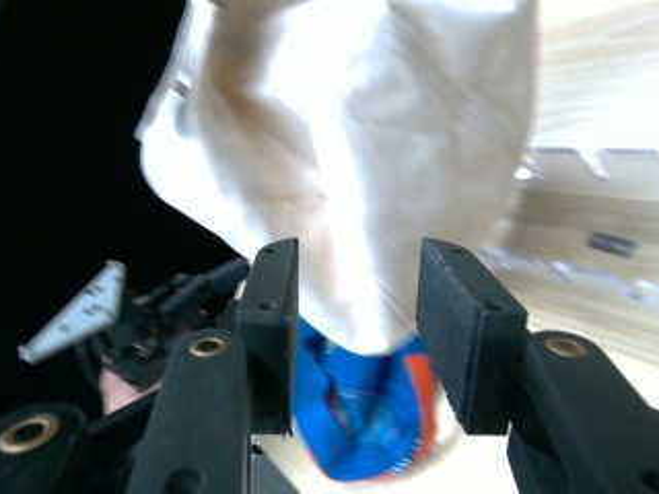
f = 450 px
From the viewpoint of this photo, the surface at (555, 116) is 33.1 cm away.
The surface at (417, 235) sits 18.5 cm from the camera.
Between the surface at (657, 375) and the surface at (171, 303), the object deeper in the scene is the surface at (171, 303).
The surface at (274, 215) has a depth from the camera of 19.2 cm.
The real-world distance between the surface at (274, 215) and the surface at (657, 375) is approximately 22.3 cm.
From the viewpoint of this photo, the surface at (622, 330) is 26.1 cm away.
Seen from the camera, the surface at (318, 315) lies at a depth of 21.2 cm.
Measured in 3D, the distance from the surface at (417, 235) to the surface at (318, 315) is 6.2 cm.
